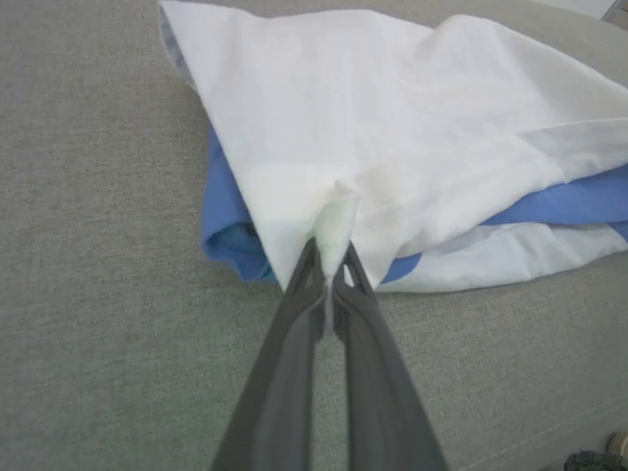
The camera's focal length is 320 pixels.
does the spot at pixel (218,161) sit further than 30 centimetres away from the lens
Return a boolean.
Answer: False
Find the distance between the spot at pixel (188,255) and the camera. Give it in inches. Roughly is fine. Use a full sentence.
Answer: From the viewpoint of this photo, the spot at pixel (188,255) is 6 inches away.
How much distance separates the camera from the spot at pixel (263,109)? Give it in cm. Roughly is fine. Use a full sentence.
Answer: Seen from the camera, the spot at pixel (263,109) lies at a depth of 15 centimetres.
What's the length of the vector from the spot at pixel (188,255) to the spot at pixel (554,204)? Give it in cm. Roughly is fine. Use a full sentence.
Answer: In the real scene, the spot at pixel (188,255) and the spot at pixel (554,204) are separated by 22 centimetres, point to point.
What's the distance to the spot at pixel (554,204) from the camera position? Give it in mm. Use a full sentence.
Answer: The spot at pixel (554,204) is at a depth of 204 millimetres.
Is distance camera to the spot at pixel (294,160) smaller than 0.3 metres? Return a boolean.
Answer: True
